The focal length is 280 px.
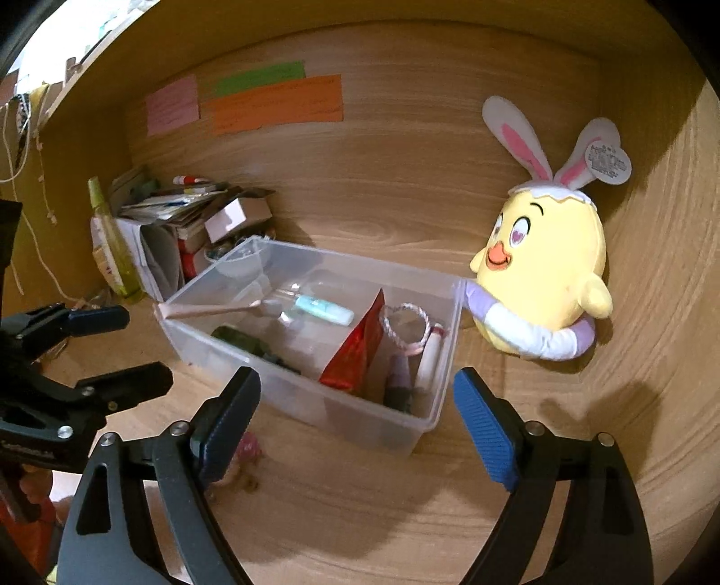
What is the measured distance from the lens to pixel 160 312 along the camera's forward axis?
0.215 m

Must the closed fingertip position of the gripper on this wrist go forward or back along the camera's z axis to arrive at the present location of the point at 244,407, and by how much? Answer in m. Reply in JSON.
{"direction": "back", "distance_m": 0.038}

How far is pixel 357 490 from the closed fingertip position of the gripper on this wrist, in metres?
0.115

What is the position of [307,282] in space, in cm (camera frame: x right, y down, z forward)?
(-5.9, -2.0, 34.3)

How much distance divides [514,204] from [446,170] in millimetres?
110

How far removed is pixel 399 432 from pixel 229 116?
17.51 inches

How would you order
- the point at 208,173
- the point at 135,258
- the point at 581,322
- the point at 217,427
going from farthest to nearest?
the point at 208,173, the point at 135,258, the point at 581,322, the point at 217,427

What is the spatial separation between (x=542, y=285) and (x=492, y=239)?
83 mm

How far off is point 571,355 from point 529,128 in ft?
0.750

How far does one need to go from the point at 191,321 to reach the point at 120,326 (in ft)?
0.239

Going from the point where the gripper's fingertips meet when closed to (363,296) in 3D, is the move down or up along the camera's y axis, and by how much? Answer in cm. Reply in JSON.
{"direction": "up", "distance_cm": 4.0}

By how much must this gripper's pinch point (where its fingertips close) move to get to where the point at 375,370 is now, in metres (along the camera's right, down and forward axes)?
(0.019, 0.033, 0.137)

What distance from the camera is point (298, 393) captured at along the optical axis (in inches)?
7.02

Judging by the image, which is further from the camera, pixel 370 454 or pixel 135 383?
pixel 370 454

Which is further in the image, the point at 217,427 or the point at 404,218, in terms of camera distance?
the point at 404,218

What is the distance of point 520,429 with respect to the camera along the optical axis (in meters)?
0.067

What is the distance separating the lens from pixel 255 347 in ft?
0.772

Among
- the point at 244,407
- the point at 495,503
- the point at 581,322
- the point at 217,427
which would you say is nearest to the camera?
the point at 217,427

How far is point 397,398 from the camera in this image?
213 mm

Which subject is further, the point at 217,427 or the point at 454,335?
the point at 454,335

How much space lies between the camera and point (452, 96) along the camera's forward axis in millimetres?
241

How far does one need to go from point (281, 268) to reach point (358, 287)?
104 millimetres

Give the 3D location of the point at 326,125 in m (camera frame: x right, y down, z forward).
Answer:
(-0.036, -0.221, 0.304)

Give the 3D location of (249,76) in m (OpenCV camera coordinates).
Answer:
(-0.146, -0.309, 0.274)

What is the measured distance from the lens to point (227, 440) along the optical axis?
0.243ft

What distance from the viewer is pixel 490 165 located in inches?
10.93

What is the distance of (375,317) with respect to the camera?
25.6cm
